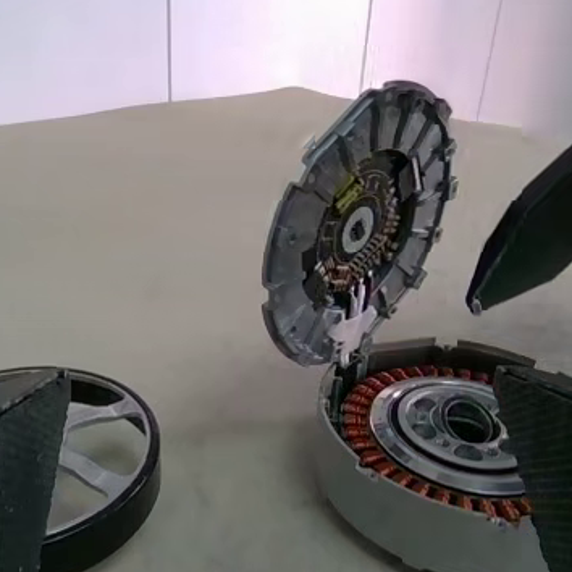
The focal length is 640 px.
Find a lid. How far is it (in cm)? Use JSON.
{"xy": [353, 233], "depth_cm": 19.4}
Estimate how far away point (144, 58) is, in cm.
78.6
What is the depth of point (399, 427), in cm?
20.4
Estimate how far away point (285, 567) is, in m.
0.188
